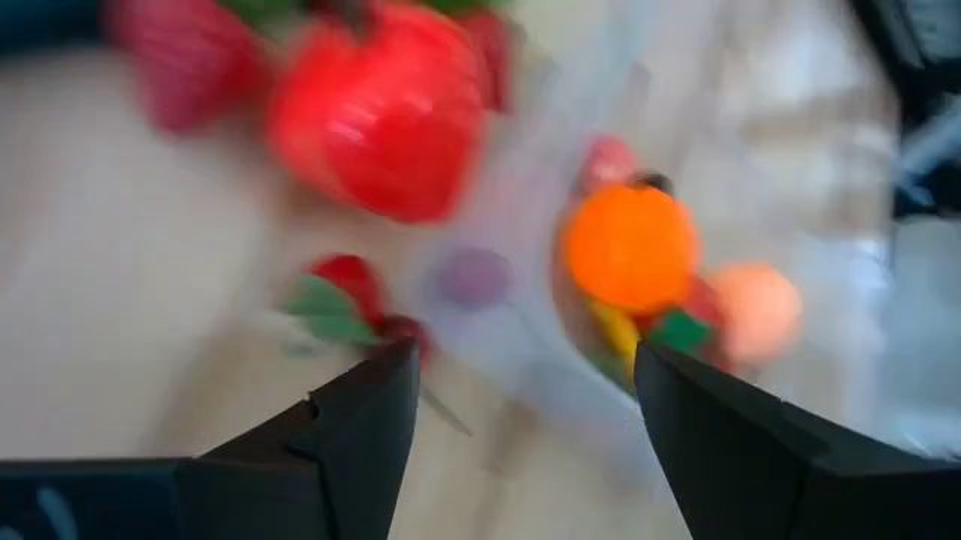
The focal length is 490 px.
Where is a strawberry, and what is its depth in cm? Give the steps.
Location: (188, 42)
Opposite edges: (137, 72), (245, 25)
Span in pixels = √((245 − 137)² + (72 − 25)²) = 118 px
True span ≈ 2.7 cm
Depth = focal length × true span / span in pixels = 490 × 2.7 / 118 = 11.2 cm
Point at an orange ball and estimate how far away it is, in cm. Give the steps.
Location: (632, 246)
Opposite edges: (568, 223), (692, 268)
Span in pixels = √((692 − 568)² + (268 − 223)²) = 132 px
True span ≈ 5.1 cm
Depth = focal length × true span / span in pixels = 490 × 5.1 / 132 = 18.9 cm
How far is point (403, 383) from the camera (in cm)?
9.0
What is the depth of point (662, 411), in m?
0.09
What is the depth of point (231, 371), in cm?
13.7
